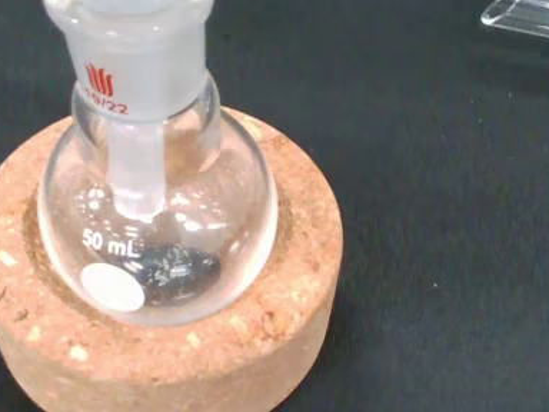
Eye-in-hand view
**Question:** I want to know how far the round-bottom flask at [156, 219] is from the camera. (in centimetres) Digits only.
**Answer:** 17.0

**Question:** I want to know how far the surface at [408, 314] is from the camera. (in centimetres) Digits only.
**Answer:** 21.5

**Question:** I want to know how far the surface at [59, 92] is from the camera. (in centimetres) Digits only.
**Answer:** 25.7

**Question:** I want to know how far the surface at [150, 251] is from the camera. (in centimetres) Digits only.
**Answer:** 17.1

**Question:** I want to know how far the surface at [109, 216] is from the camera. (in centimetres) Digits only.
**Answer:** 17.0

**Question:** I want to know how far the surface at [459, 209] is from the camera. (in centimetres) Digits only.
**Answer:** 23.9

